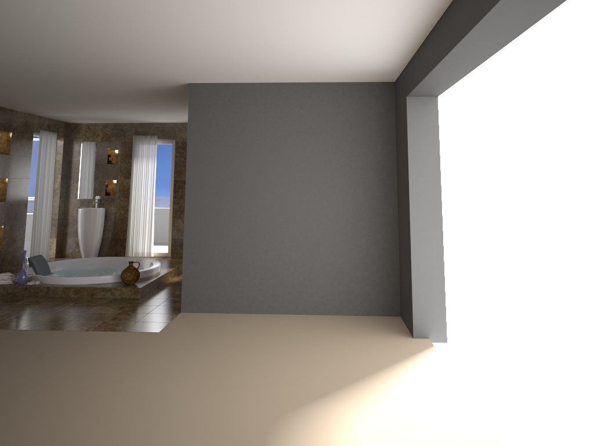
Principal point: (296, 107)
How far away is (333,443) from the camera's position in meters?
2.68

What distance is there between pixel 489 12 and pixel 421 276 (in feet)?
9.65

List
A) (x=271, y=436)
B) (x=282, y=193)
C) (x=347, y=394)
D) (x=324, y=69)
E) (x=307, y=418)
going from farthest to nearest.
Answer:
(x=282, y=193) > (x=324, y=69) > (x=347, y=394) > (x=307, y=418) > (x=271, y=436)

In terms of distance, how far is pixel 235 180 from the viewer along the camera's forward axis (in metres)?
5.54

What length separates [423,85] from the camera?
4249mm

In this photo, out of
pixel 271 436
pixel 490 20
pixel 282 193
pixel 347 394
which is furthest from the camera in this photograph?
pixel 282 193

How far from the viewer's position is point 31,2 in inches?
125

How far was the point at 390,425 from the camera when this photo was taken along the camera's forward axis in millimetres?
2879

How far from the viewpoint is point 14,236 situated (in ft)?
25.9

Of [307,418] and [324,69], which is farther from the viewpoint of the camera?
[324,69]

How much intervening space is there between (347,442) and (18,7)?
10.7 feet

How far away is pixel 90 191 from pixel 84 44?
20.0 ft

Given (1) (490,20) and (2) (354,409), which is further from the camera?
(2) (354,409)

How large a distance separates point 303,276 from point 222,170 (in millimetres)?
1433

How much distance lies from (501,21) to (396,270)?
3496 mm

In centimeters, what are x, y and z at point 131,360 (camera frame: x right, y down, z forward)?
(-130, 198, 392)

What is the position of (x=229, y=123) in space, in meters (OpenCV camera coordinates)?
(-0.76, 0.18, 5.64)

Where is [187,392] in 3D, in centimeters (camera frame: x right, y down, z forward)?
(-73, 189, 333)

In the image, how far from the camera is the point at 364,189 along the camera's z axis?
5457 mm

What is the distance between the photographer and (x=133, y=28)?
12.1 ft

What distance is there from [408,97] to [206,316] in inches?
121

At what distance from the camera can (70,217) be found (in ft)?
30.9

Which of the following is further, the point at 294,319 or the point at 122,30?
the point at 294,319
